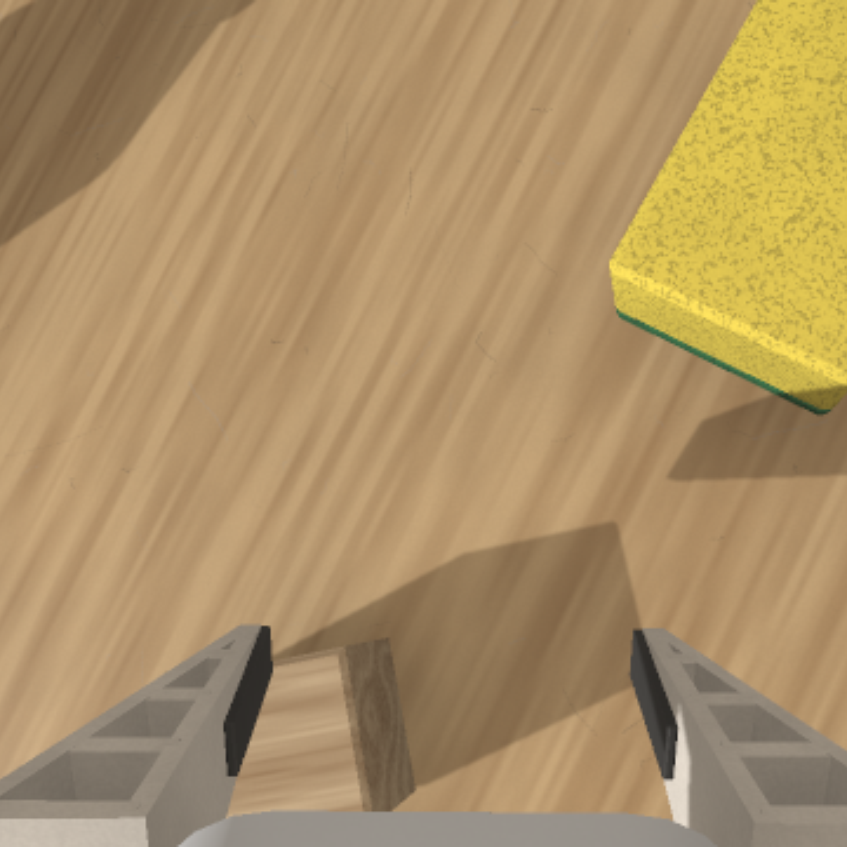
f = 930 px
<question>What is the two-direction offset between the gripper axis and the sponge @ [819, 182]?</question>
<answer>right 7.8 centimeters and up 8.9 centimeters</answer>
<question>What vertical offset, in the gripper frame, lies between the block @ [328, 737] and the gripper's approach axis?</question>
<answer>down 2.4 centimeters</answer>
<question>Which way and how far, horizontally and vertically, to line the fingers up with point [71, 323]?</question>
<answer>left 11.2 centimeters and up 4.6 centimeters</answer>
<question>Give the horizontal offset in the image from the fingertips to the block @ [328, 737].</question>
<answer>left 2.7 centimeters</answer>
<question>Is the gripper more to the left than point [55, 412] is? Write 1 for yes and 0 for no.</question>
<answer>0</answer>
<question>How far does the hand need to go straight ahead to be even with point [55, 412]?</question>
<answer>9.3 centimeters</answer>
